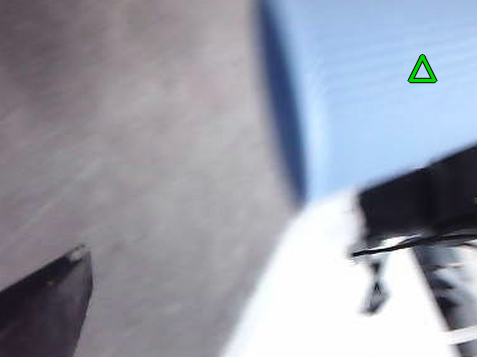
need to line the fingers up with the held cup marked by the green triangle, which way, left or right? right
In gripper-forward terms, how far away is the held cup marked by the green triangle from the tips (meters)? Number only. 0.029
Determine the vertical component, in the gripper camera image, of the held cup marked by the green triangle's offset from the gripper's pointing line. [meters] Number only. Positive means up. 0.035
